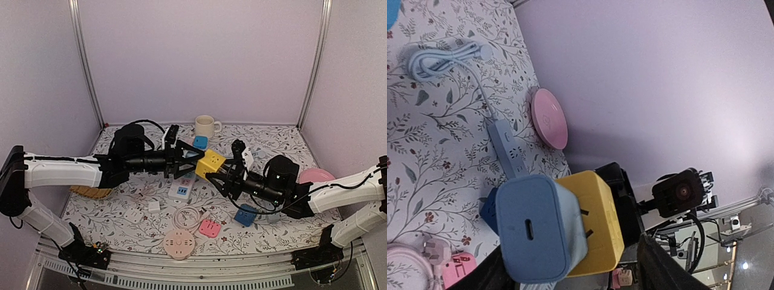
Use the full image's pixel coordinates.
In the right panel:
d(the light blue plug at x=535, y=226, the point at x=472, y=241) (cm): 29
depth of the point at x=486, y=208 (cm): 30
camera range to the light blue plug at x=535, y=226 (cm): 7
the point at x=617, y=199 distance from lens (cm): 20
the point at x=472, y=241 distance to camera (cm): 27
